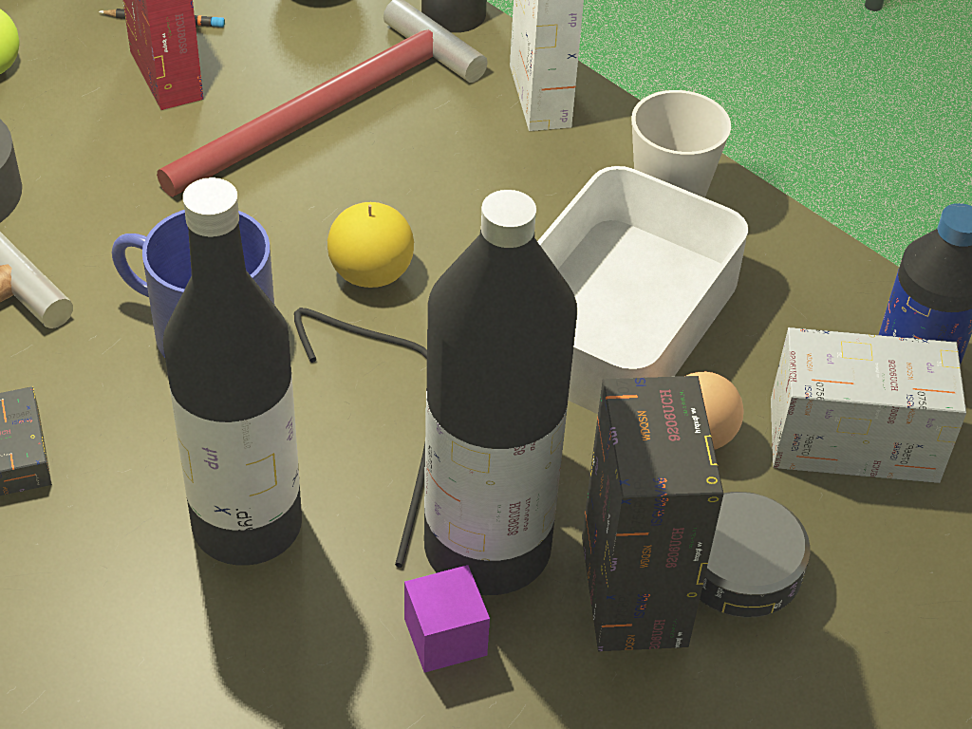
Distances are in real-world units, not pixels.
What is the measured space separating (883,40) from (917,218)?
1.309ft

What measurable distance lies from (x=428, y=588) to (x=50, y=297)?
15.47 inches

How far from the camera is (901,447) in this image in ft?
3.899

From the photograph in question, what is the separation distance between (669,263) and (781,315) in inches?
3.89

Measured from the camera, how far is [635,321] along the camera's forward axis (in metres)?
1.307

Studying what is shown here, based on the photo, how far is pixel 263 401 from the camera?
1.031 m

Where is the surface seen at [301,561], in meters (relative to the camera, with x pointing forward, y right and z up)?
(1.148, -0.125, -0.133)

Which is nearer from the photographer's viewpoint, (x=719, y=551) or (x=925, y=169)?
(x=719, y=551)

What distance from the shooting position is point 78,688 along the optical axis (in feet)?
3.531

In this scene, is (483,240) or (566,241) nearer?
(483,240)

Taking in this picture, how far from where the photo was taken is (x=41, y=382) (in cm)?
124.7

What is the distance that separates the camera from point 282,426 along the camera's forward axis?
3.494 feet

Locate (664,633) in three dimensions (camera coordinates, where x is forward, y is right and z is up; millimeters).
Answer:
(1098, 116, -174)

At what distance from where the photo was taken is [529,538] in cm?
110.1

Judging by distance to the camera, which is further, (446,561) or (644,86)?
(644,86)

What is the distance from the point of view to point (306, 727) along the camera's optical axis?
3.490 feet

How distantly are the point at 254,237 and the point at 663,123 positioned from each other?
358 mm
